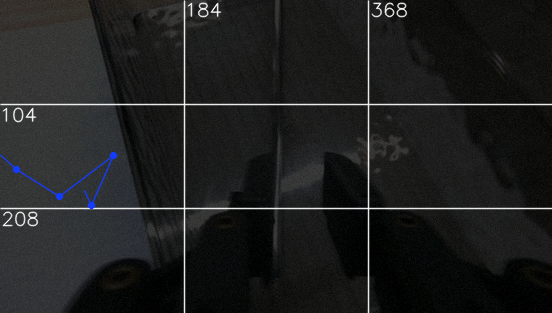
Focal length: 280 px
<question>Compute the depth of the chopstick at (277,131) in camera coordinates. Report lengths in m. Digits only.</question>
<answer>0.182</answer>
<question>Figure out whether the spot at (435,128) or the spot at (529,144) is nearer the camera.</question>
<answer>spot at (529,144)</answer>
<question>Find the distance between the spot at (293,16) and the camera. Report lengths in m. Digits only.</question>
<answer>0.220</answer>
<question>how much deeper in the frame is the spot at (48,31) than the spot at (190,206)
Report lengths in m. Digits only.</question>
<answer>0.042</answer>
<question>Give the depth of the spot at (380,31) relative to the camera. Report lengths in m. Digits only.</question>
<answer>0.182</answer>
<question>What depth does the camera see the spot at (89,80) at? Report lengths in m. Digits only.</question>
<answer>0.188</answer>
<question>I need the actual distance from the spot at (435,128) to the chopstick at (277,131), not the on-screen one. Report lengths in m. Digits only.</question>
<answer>0.094</answer>
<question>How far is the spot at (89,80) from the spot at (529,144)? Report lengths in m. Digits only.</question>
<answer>0.247</answer>
